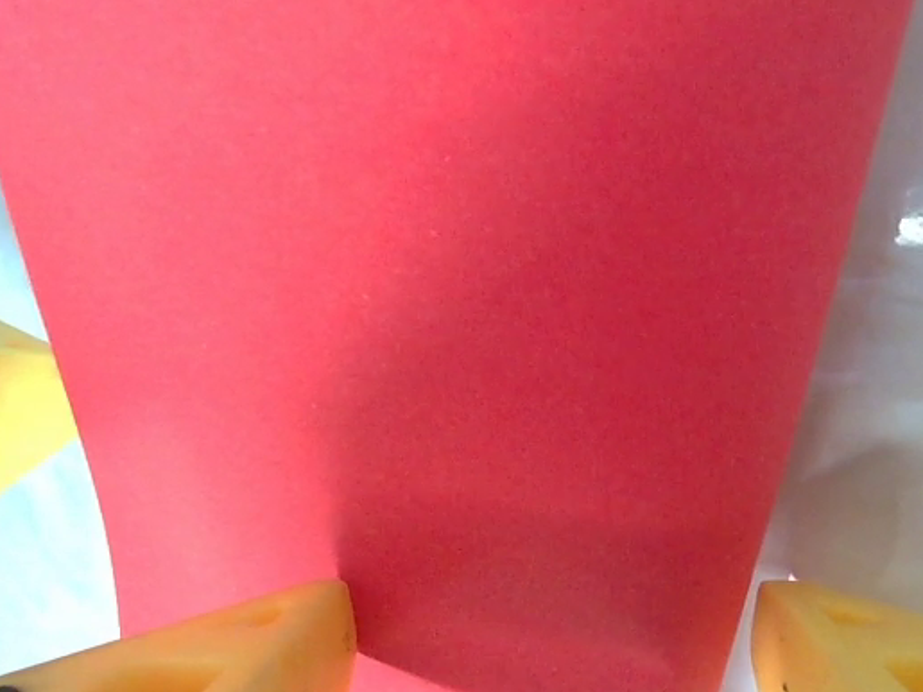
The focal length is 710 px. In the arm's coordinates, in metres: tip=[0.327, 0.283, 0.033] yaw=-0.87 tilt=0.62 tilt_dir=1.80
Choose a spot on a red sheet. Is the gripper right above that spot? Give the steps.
Red sheet: at (432, 224)
Going straight down, the gripper lands at: (559, 611)
Gap right in the image ≈ -0.008 m
Gap up in the image ≈ 0.051 m
Image right, in the arm's axes = (cos(yaw), sin(yaw)) = (cos(-0.87), sin(-0.87)) = (0.645, -0.764)
Image up, in the arm's axes = (-sin(yaw), cos(yaw)) = (0.764, 0.645)
Move = gap right * image right + gap up * image up = -0.008 * (0.645, -0.764) + 0.051 * (0.764, 0.645) = (0.034, 0.039) m
Goal = tip + move = (0.327, 0.283) + (0.034, 0.039) = (0.361, 0.322) m
Length of the move = sqrt(0.034^2 + 0.039^2) = 0.052 m
Lined up (within 0.02 m)? 0.052 >= 0.02, so no
